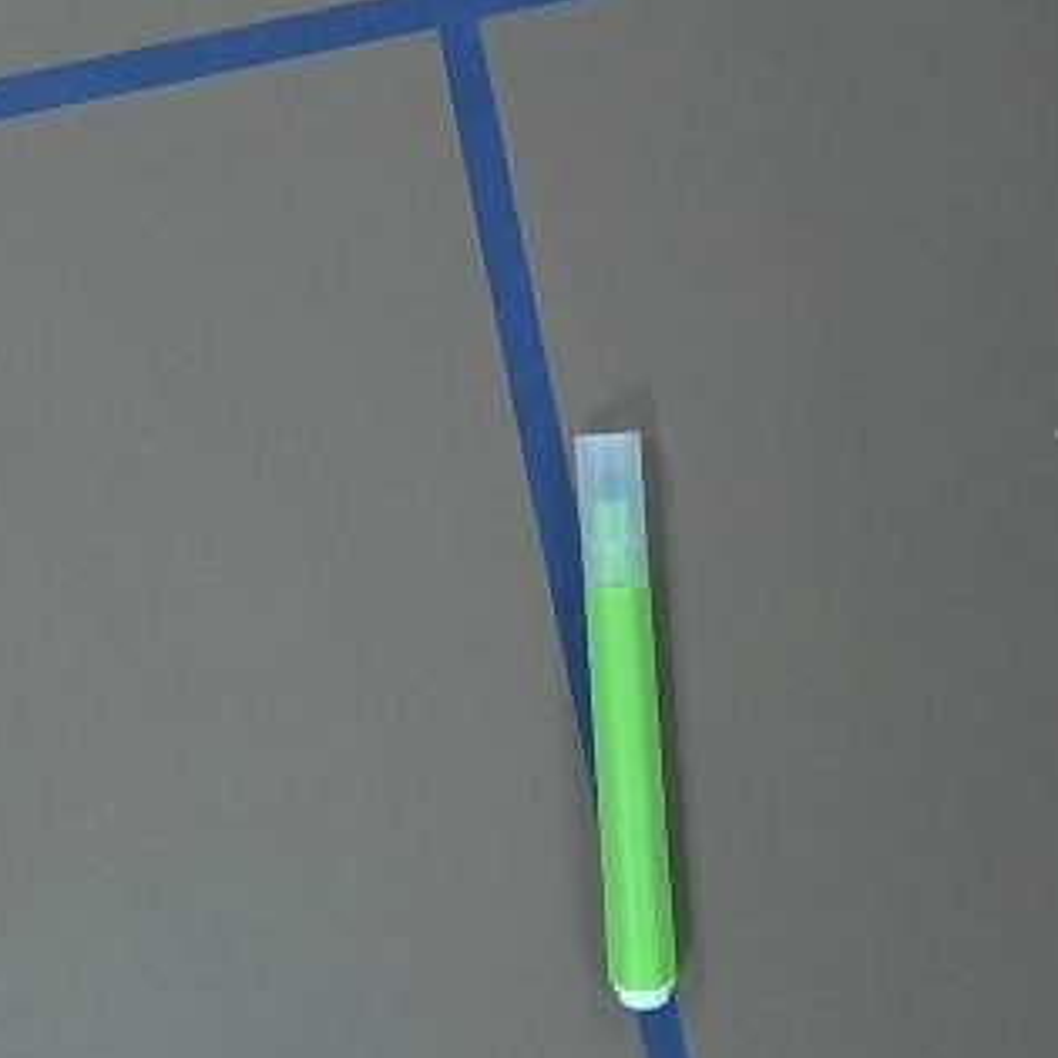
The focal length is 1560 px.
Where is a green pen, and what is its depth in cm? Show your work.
Location: (629, 727)
Edges: (607, 436), (646, 1009)
Apparent span = √((646 − 607)² + (1009 − 436)²) = 574 px
Actual span ≈ 13.4 cm
Depth = focal length × actual span ÷ apparent span = 1560 × 13.4 ÷ 574 = 36.4 cm
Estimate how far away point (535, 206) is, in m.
0.38
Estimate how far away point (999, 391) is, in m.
0.38
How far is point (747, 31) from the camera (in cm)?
37.7
